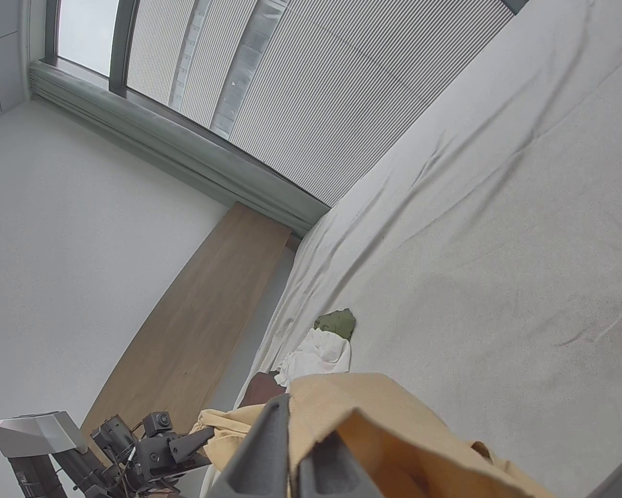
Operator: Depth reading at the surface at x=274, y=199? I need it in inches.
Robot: 53.8 in
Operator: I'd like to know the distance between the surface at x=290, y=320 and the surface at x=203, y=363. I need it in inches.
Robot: 16.3 in
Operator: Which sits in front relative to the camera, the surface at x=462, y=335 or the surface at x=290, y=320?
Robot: the surface at x=462, y=335
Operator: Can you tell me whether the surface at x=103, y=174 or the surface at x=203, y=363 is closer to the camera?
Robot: the surface at x=203, y=363
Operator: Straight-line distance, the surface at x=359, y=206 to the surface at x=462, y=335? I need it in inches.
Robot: 27.8 in
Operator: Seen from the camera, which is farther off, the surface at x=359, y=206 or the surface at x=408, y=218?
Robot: the surface at x=359, y=206
